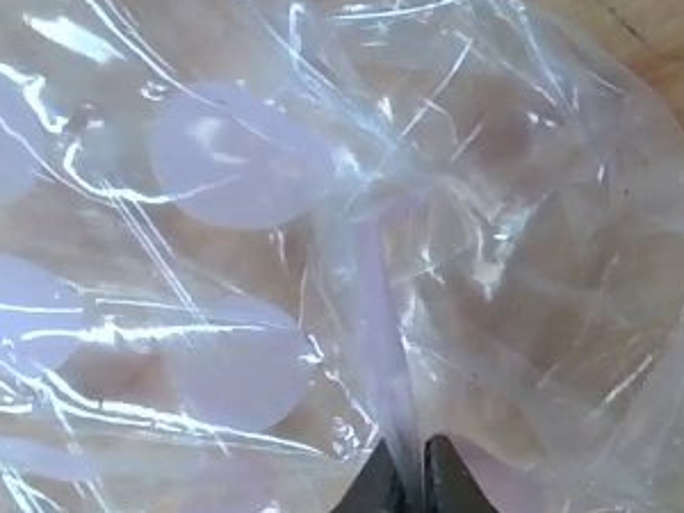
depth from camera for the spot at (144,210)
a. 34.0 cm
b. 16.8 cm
b
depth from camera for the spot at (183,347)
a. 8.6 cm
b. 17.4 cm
b
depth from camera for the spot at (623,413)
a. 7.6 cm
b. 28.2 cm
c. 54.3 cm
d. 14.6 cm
d
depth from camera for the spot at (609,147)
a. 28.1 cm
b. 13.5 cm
b
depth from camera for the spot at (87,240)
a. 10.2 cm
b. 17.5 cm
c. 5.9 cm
b
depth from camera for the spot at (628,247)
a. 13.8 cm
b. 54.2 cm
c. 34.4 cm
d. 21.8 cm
a
